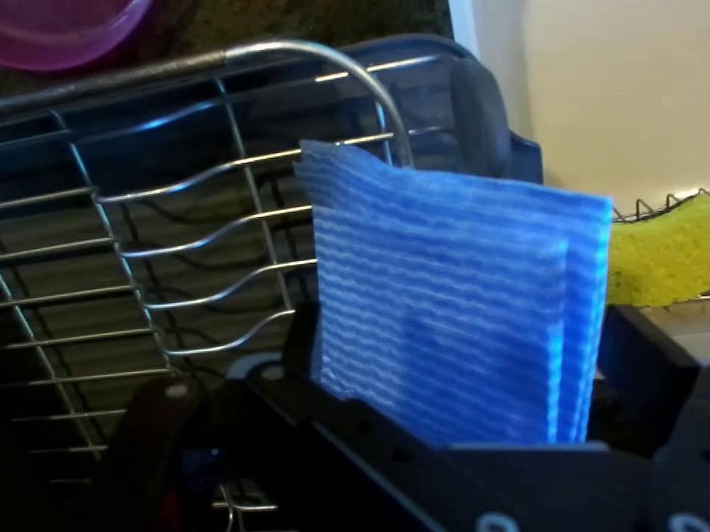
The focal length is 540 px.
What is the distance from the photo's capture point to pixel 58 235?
12.72 inches

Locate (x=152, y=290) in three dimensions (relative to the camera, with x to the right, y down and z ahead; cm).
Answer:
(-12.5, 1.5, 33.6)

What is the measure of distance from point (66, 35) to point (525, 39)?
1.191 ft

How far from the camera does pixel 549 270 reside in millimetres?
163

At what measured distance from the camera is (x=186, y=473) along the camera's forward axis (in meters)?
0.098

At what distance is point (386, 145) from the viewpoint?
26.9 centimetres

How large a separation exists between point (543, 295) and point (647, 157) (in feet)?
1.354

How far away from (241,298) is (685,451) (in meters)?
0.271

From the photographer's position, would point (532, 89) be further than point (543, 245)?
Yes

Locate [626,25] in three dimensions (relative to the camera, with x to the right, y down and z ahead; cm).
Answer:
(23.2, -20.7, 46.5)

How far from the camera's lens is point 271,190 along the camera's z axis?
0.960 ft

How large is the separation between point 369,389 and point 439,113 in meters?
0.135

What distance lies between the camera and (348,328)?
0.256 m

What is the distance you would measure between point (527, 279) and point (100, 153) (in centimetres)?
23.8

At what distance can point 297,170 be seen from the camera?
27.1 cm

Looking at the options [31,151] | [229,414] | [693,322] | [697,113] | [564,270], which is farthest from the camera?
[697,113]

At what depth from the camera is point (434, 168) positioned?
0.273 m

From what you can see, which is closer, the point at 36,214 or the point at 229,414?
the point at 229,414

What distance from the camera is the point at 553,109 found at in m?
0.497

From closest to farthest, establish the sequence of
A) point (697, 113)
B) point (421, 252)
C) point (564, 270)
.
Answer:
point (564, 270) → point (421, 252) → point (697, 113)

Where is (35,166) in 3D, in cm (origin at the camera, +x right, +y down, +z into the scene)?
(-17.8, -5.6, 30.4)

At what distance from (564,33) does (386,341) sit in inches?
14.66

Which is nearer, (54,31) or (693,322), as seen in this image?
(54,31)
